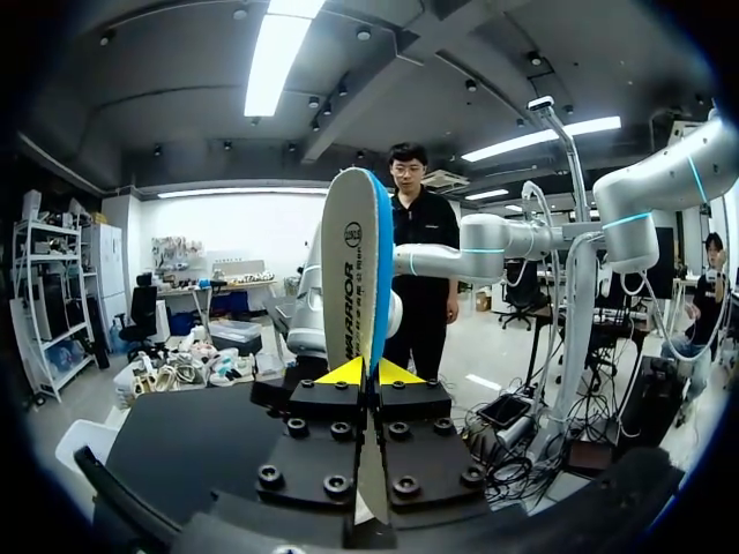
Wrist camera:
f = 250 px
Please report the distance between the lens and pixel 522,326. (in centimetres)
310.0 cm

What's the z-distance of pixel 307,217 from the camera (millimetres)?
4892 mm

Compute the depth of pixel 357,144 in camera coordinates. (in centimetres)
461.3 cm

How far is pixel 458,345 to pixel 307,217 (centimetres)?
379.8 cm

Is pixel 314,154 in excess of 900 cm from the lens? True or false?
False

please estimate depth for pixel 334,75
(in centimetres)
233.7 cm

